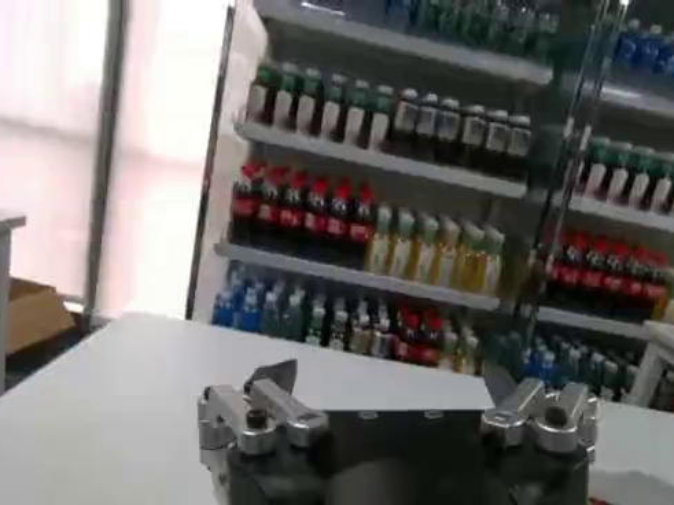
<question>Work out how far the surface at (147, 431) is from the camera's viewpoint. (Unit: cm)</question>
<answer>It's roughly 41.1 cm from the lens.</answer>
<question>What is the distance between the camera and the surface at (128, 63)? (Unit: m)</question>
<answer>1.906 m.</answer>
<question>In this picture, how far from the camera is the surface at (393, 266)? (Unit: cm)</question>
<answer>Depth: 139.8 cm.</answer>
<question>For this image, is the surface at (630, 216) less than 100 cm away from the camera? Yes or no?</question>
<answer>no</answer>
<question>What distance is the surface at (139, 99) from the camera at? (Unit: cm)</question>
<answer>Approximately 193.4 cm.</answer>
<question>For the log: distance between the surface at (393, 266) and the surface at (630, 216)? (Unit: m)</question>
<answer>~0.754 m</answer>
